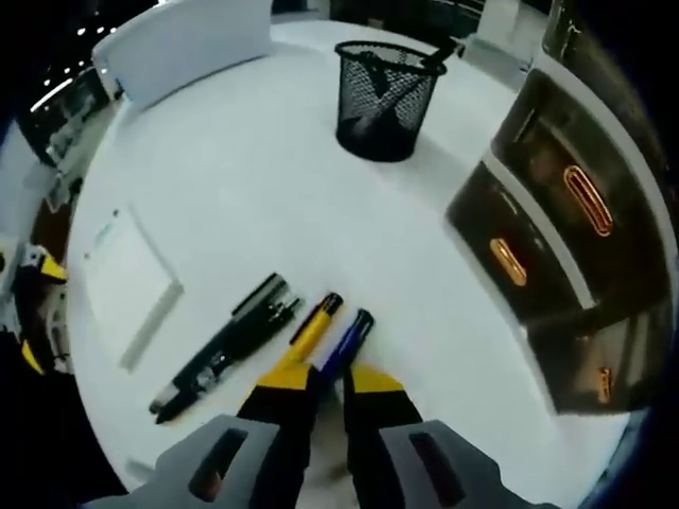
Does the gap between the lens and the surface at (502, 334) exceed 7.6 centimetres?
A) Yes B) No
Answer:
A
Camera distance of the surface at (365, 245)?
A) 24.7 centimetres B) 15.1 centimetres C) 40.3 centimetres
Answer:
B
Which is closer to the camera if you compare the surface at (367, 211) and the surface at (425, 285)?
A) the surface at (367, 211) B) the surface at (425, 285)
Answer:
B
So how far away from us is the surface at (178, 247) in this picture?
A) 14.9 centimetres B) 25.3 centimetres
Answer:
A
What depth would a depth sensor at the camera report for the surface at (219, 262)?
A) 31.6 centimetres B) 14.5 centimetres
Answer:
B
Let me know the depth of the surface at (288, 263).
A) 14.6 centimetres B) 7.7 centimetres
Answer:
A
